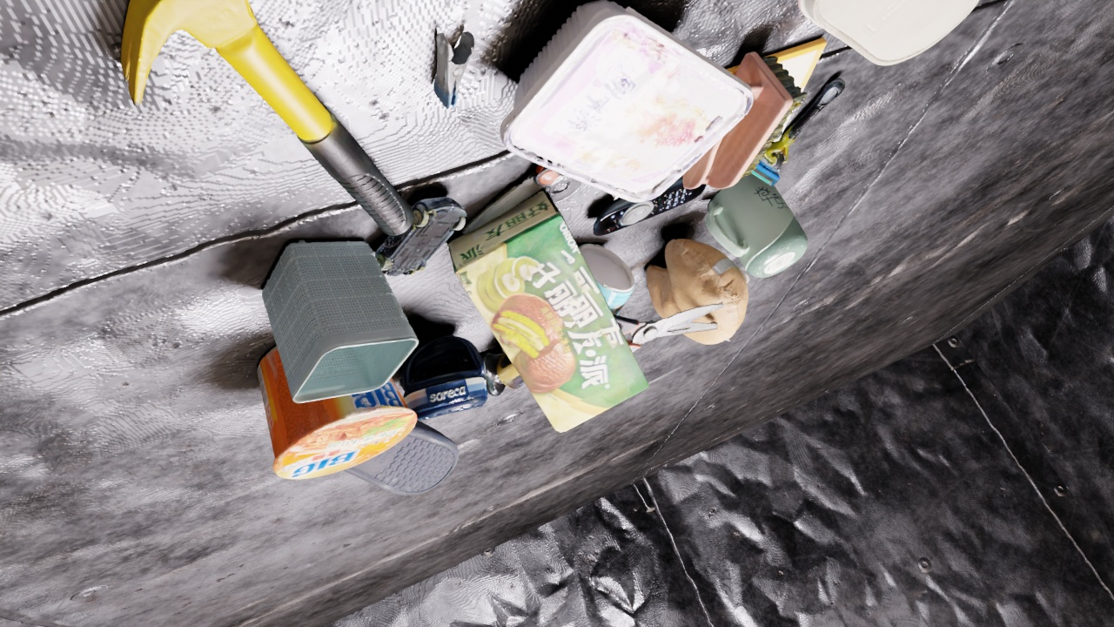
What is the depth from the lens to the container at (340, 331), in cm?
68.5
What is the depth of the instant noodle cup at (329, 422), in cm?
83.1
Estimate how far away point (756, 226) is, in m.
0.918
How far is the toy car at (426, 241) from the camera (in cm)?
70.8
